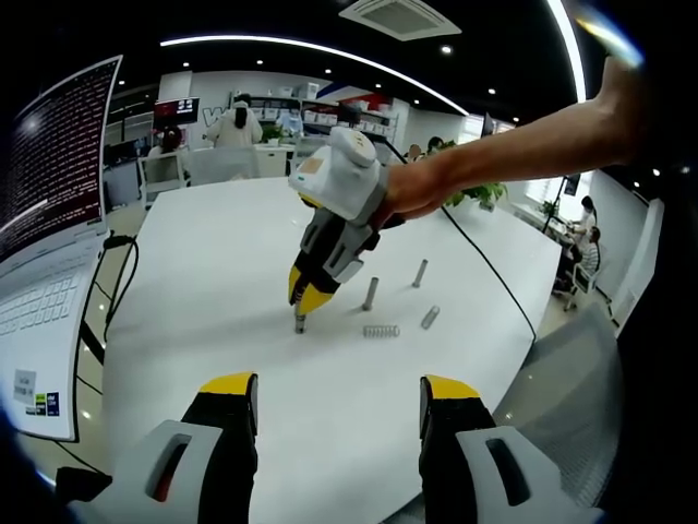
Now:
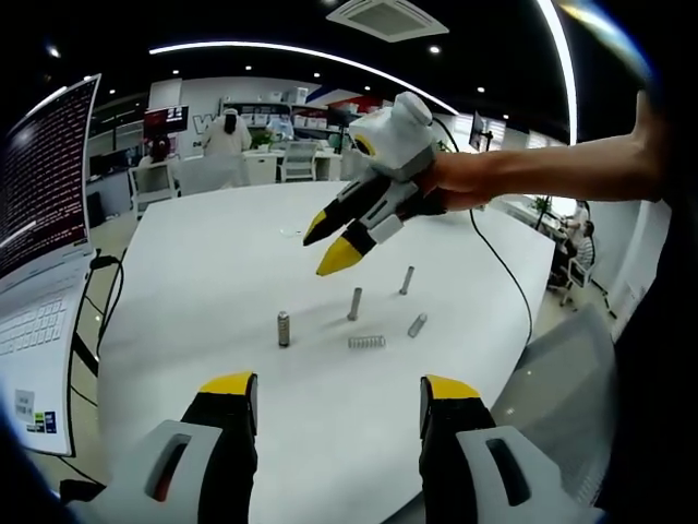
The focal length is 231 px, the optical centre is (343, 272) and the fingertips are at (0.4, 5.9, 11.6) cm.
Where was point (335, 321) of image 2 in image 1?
[349, 310]
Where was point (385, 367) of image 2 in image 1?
[396, 358]
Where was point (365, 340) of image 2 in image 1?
[380, 329]
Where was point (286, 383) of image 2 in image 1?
[298, 371]
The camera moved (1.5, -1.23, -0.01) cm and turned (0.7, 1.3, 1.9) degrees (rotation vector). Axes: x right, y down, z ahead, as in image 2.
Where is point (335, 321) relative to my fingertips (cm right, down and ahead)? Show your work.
Match in image 1: (349, 310)
Lens distortion: small
Without the rotation = (349, 310) rotated by (-0.7, -1.3, -1.9) degrees = (345, 313)
Shift in x = 345 - 335 = 10 px
Pixels from centre = 345 - 343 = 2 px
Depth = (focal length * move right - pixels from centre * move ahead) / shift = (231 * 1.5 - 2 * (-0.01)) / 10 = (346.5 - (-0.02)) / 10 = 346.52 / 10 = 34.7 cm
Right of the camera: about -1.3 cm
Down from the camera: about 7.5 cm
Offset = (right, down, depth) - fingertips = (-1.3, 7.5, 34.7) - (0.4, 5.9, 11.6) = (-1.7, 1.6, 23.1) cm
Between the fingers? no
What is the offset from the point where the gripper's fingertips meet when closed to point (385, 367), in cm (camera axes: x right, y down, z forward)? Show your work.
Match in image 1: (396, 358)
Lens distortion: too large to triangulate
Depth: about 29.2 cm
Right of the camera: about 5.7 cm
Down from the camera: about 12.9 cm
Offset = (right, down, depth) - fingertips = (5.7, 12.9, 29.2) - (0.4, 5.9, 11.6) = (5.3, 7.0, 17.6) cm
Between the fingers? no
